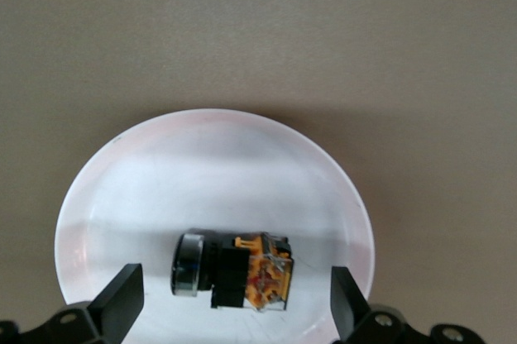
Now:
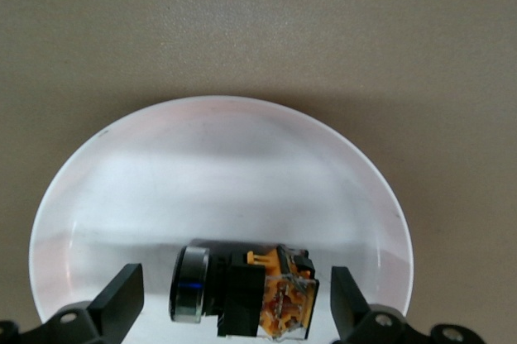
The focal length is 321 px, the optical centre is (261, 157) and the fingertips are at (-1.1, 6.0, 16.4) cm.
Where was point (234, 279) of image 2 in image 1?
[224, 260]
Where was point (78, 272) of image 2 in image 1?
[94, 257]
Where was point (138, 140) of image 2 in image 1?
[144, 146]
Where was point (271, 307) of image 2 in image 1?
[255, 282]
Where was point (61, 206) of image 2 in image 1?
[80, 201]
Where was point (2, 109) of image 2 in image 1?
[32, 121]
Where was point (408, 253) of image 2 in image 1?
[369, 238]
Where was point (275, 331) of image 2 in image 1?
[258, 303]
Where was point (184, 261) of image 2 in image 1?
[183, 246]
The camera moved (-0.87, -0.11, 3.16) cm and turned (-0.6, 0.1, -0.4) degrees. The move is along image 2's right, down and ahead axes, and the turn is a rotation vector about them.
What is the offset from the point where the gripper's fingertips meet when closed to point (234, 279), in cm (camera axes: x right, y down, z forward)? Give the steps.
Match in image 1: (224, 260)
Lens distortion: small
Corrected for the turn = (224, 260) rotated by (0.6, -0.1, 0.4) degrees = (223, 256)
Shift in y = 256 - 279 = -23 px
Pixels from centre = 256 - 157 = 99 px
Depth = (focal length * move down - pixels from centre * move ahead) / shift = (321 * (-0.11) - 99 * 3.16) / (-23) = (-35.31 - 312.84) / (-23) = -348.15 / (-23) = 15.1 cm
Right of the camera = (x - centre x) * depth / focal length = (234 - 261) * 15.1 / 321 = -1.3 cm
Down from the camera = (y - centre y) * depth / focal length = (279 - 157) * 15.1 / 321 = 5.7 cm
From the fingertips = (right, down, depth) - fingertips = (-1.3, 5.7, 15.1) - (-1.1, 6.0, 16.4) = (-0.2, -0.3, -1.3) cm
Between the fingers? yes
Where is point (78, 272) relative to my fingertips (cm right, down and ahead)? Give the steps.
Match in image 1: (94, 257)
Lens distortion: small
Corrected for the turn = (94, 257) rotated by (0.6, -0.1, 0.4) degrees = (93, 252)
Shift in y = 252 - 272 = -20 px
Pixels from centre = 252 - 157 = 95 px
Depth = (focal length * move down - pixels from centre * move ahead) / shift = (321 * (-0.11) - 95 * 3.16) / (-20) = (-35.31 - 300.2) / (-20) = -335.51 / (-20) = 16.8 cm
Right of the camera = (x - centre x) * depth / focal length = (78 - 261) * 16.8 / 321 = -9.6 cm
Down from the camera = (y - centre y) * depth / focal length = (272 - 157) * 16.8 / 321 = 6.0 cm
From the fingertips = (right, down, depth) - fingertips = (-9.6, 6.0, 16.8) - (-1.1, 6.0, 16.4) = (-8.5, 0.0, 0.4) cm
Between the fingers? no
